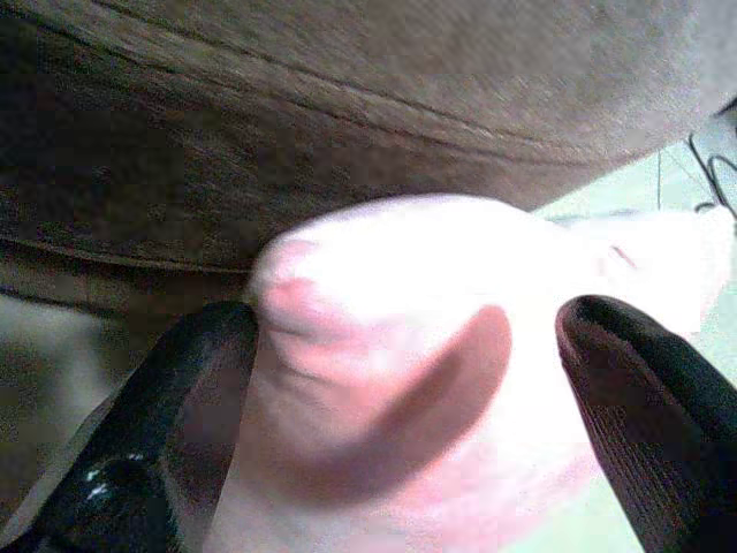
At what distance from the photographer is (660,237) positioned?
0.209m

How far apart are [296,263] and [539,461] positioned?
92 mm

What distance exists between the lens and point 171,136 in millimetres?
107

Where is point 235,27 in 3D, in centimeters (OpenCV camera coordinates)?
(-2.5, -4.5, 8.5)

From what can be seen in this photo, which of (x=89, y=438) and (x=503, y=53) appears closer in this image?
(x=89, y=438)

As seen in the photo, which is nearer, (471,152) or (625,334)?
(625,334)

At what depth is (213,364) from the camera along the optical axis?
0.248 ft

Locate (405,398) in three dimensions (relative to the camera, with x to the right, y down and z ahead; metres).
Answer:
(0.009, 0.030, 0.116)

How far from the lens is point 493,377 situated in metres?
0.121

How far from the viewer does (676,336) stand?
0.259 feet

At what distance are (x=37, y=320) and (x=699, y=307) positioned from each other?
1.423ft

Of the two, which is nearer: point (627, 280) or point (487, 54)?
point (487, 54)

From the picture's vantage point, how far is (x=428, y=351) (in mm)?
115

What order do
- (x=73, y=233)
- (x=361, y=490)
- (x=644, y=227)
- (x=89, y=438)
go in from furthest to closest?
(x=644, y=227) > (x=73, y=233) > (x=361, y=490) > (x=89, y=438)

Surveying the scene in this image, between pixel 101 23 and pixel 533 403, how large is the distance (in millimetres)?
129

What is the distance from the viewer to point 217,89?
94 mm

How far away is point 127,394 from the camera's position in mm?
68

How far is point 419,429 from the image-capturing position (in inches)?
4.68

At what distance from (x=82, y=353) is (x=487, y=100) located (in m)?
0.376

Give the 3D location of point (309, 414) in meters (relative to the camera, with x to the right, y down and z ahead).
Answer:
(-0.015, 0.034, 0.115)

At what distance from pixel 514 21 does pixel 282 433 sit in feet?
0.379

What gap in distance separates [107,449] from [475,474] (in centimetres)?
9.6

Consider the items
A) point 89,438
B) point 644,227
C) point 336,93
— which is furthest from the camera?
point 644,227
